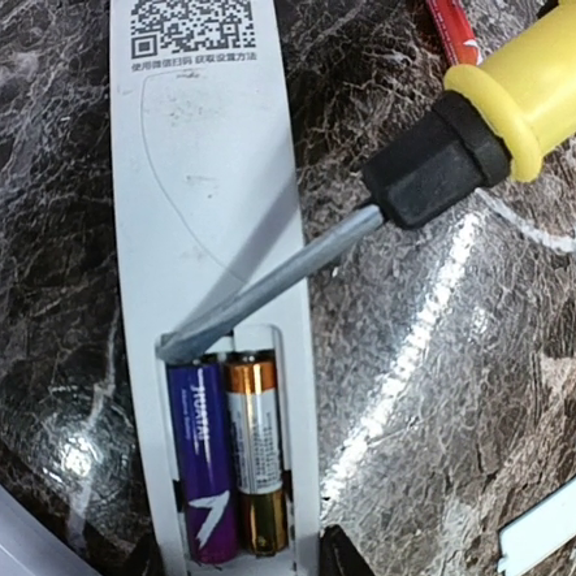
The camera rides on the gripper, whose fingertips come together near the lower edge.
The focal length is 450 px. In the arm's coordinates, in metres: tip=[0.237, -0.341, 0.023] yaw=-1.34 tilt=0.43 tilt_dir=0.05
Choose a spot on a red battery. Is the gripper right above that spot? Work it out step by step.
Red battery: pixel (454, 26)
Spot straight below the gripper: (239, 527)
Error right in the image ≈ 0.062 m
Error up in the image ≈ 0.132 m
Image right, in the arm's axes = (cos(yaw), sin(yaw)) = (cos(-1.34), sin(-1.34)) = (0.229, -0.973)
Image up, in the arm's axes = (-sin(yaw), cos(yaw)) = (0.973, 0.229)
Move = error right × image right + error up × image up = 0.062 × (0.229, -0.973) + 0.132 × (0.973, 0.229) = (0.143, -0.030) m
Goal = tip + move = (0.237, -0.341) + (0.143, -0.030) = (0.380, -0.371) m
Length of the move = √(0.143² + (-0.030)²) = 0.146 m
Lined up (within 0.02 m)? 0.146 ≥ 0.02, so no
